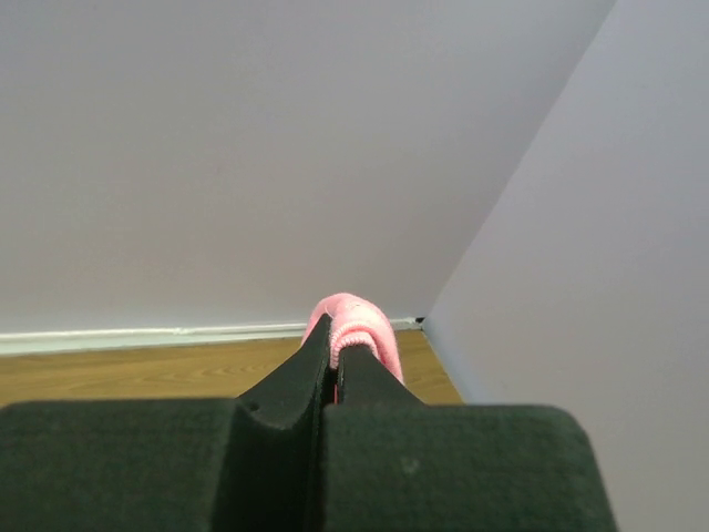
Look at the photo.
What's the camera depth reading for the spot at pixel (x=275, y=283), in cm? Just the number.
80.5
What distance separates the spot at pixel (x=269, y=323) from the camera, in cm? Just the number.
87.1
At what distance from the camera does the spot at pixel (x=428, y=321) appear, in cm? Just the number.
105.5
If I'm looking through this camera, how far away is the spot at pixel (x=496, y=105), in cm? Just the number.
69.8
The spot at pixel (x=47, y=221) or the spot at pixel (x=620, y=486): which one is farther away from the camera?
spot at pixel (x=620, y=486)
